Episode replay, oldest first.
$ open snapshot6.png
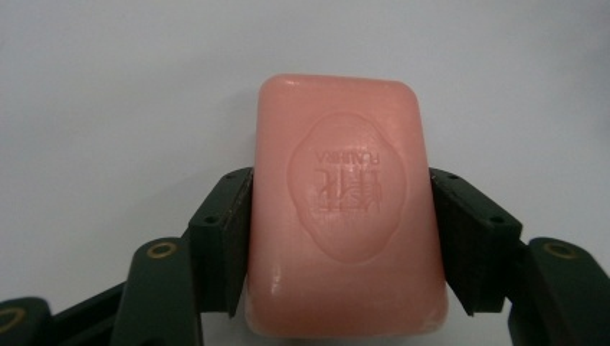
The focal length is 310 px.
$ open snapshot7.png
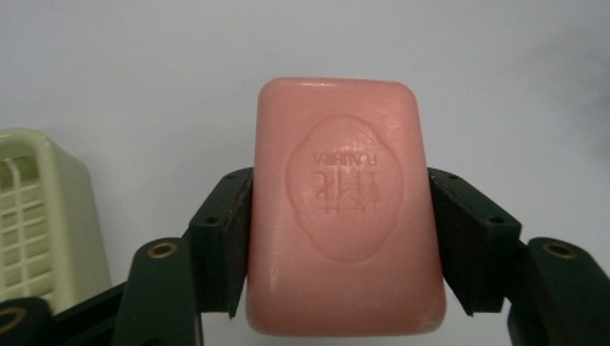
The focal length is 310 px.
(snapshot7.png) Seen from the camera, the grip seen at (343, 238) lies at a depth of 0.079 meters.
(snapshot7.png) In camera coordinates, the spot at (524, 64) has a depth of 0.269 meters.
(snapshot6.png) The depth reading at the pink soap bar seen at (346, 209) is 0.079 meters.
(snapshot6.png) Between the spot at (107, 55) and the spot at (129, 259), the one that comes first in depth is the spot at (129, 259).
